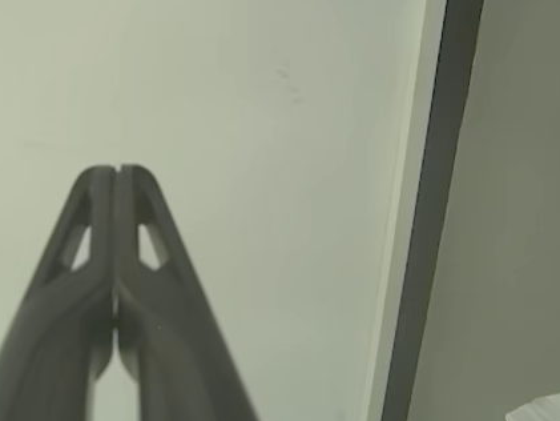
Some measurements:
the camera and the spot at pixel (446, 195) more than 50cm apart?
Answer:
Yes
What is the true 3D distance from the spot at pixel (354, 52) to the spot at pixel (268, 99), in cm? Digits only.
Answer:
10.2
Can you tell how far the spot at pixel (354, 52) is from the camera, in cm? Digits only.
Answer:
71.2
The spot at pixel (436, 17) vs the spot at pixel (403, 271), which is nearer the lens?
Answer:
spot at pixel (436, 17)
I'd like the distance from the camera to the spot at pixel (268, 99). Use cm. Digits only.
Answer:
70.8
